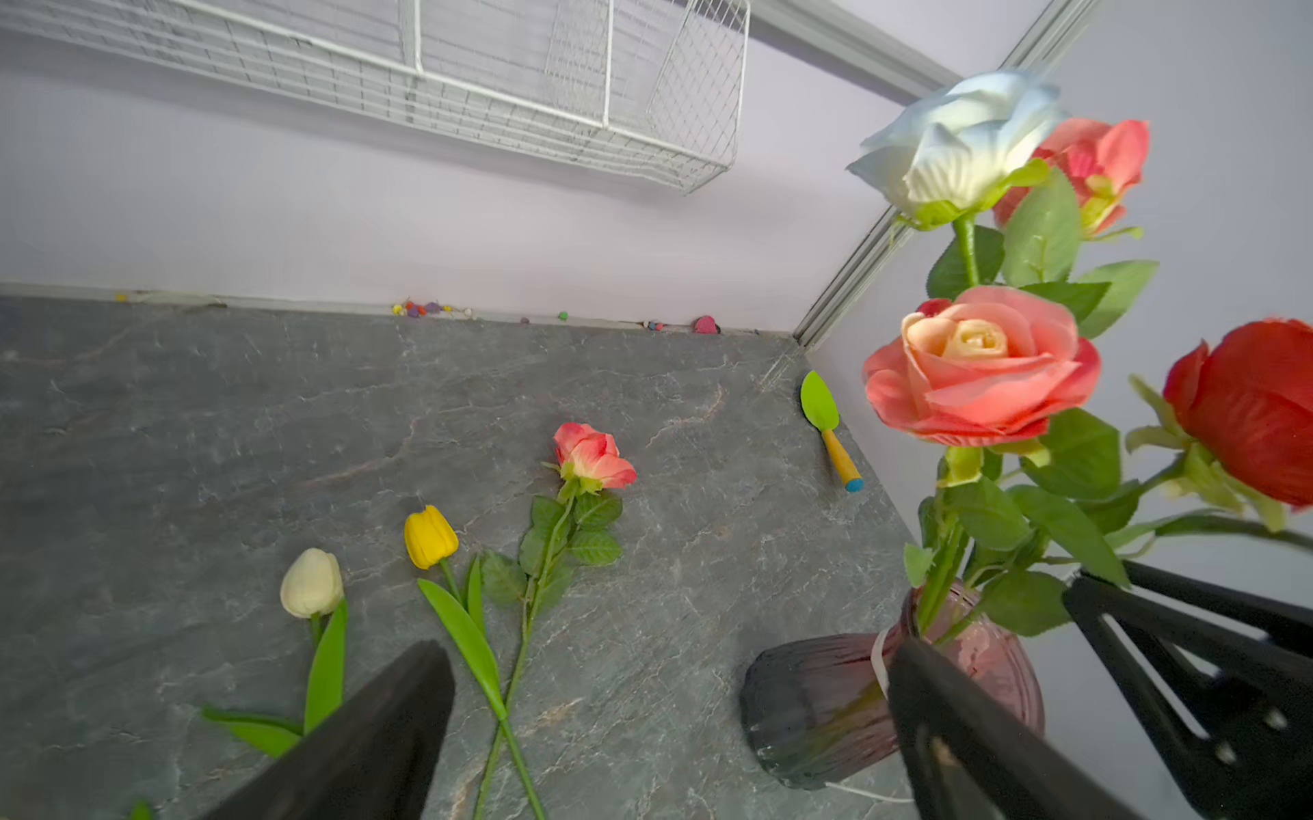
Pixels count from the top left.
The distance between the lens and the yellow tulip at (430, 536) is 36.9 cm.
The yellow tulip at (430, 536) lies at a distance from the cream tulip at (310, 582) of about 7.9 cm.
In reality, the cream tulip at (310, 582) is 4.2 cm wide.
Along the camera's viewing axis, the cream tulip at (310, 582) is 32.5 cm out.
